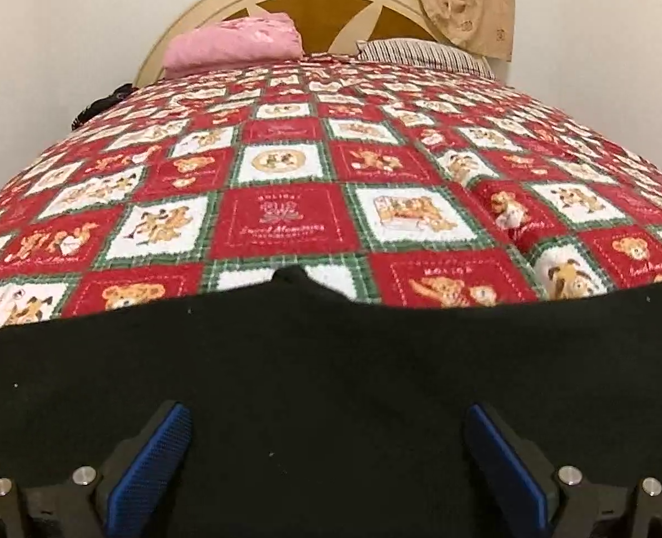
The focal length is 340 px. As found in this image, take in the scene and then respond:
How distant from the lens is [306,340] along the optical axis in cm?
12.9

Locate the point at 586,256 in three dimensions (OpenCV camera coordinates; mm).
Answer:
(175, -14, 186)

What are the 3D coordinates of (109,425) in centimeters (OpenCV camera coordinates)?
(-8.4, 5.6, 9.8)

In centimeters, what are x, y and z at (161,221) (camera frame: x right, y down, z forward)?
(-12.8, -3.8, 23.4)

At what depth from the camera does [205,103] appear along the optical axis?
0.612m

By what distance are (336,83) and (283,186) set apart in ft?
1.937

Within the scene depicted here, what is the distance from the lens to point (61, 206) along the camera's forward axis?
0.282 meters

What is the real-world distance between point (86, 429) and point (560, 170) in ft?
1.512

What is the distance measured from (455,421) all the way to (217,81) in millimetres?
1086

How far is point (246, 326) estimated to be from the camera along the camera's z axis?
0.438 ft

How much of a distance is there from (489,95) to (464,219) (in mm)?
756

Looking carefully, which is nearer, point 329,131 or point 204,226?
point 204,226

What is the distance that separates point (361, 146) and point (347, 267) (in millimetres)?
202

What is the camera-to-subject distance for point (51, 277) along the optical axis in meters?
0.188

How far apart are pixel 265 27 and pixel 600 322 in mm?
1527

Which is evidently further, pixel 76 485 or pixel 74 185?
pixel 74 185

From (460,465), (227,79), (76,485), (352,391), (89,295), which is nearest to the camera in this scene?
(76,485)

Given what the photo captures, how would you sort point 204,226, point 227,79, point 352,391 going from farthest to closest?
point 227,79
point 204,226
point 352,391

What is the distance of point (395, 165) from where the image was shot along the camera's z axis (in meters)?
0.310

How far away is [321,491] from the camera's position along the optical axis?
8.7cm

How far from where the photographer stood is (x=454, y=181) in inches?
11.13

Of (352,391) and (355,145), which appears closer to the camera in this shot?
(352,391)

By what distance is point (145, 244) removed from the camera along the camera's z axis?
0.212 metres
